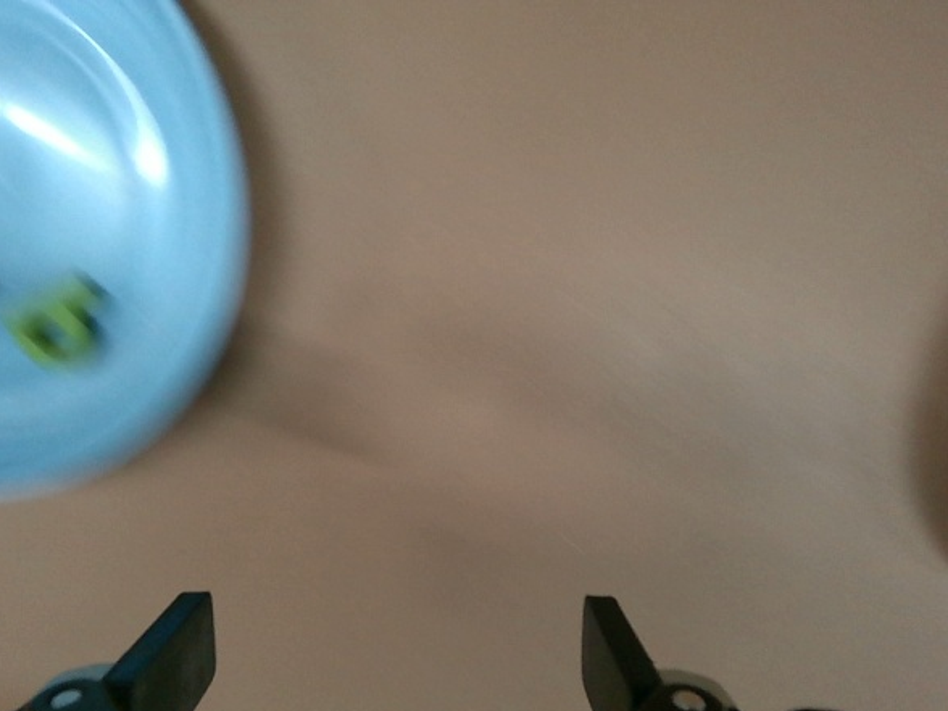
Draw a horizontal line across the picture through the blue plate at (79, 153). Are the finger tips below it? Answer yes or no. Yes.
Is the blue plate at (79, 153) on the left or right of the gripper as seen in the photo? Left.
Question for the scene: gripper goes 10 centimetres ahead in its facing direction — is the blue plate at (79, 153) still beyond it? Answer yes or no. No.
